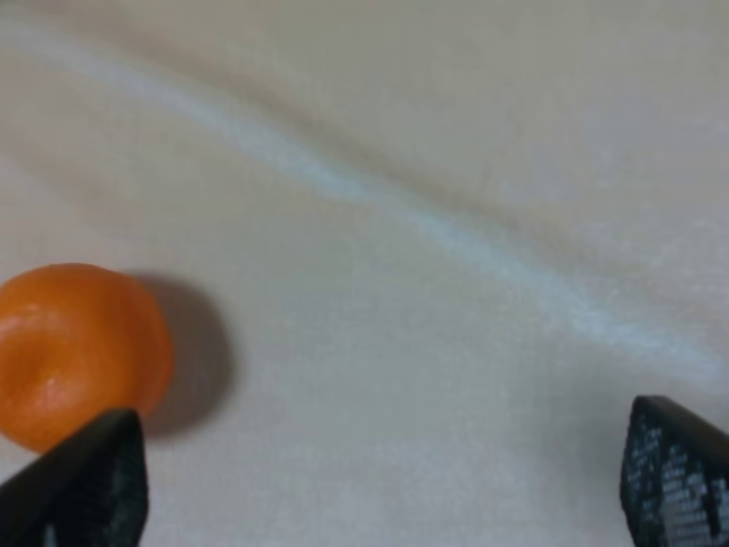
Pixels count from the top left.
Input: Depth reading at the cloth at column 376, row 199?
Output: I'd say 13.0 inches.
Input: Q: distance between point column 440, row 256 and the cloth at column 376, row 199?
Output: I'd say 1.6 inches.
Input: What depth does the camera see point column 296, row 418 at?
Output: About 12.7 inches.
